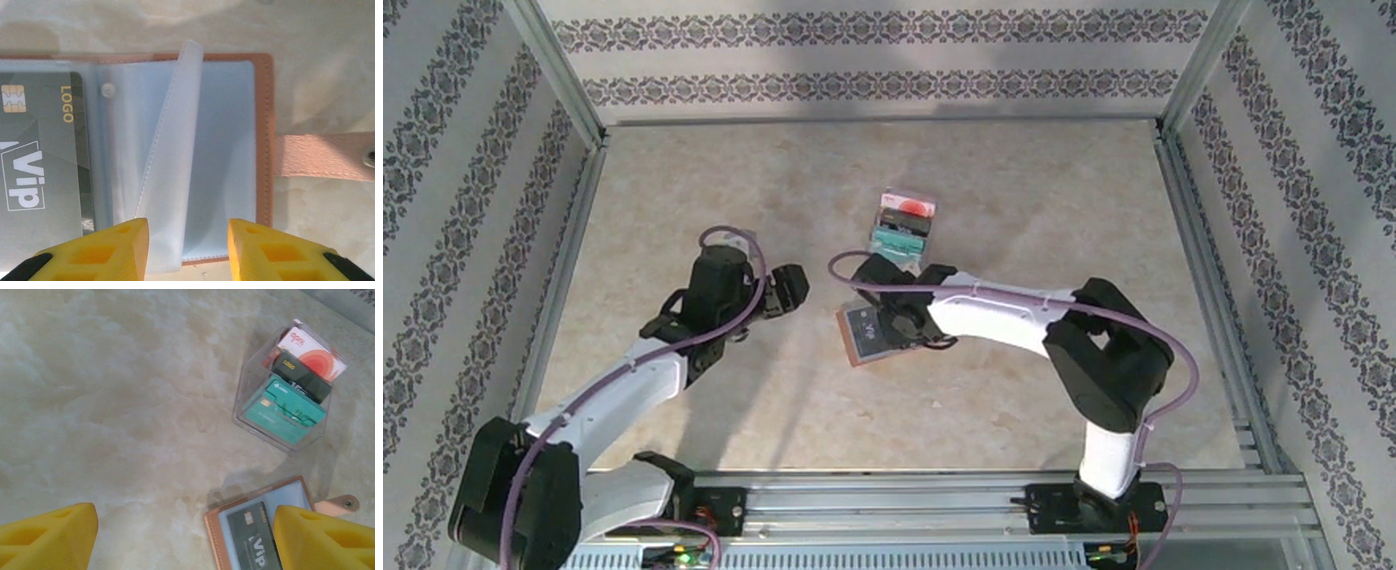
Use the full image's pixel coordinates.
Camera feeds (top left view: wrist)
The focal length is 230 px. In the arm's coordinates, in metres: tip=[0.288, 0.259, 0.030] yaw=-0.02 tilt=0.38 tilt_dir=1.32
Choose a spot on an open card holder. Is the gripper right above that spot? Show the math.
Open card holder: at (219, 152)
Where the gripper would land: (186, 218)
Offset right in the picture ~ 0.018 m
Offset up in the picture ~ 0.028 m
Picture right, in the arm's axes = (cos(yaw), sin(yaw)) = (cos(-0.02), sin(-0.02)) = (1.000, -0.020)
Picture up, in the arm's axes = (-sin(yaw), cos(yaw)) = (0.020, 1.000)
Move = offset right * picture right + offset up * picture up = 0.018 * (1.000, -0.020) + 0.028 * (0.020, 1.000) = (0.019, 0.028) m
Goal = tip + move = (0.288, 0.259) + (0.019, 0.028) = (0.307, 0.287) m
Distance to move = sqrt(0.019**2 + 0.028**2) = 0.034 m
Lined up (within 0.02 m)? 0.034 >= 0.02, so no
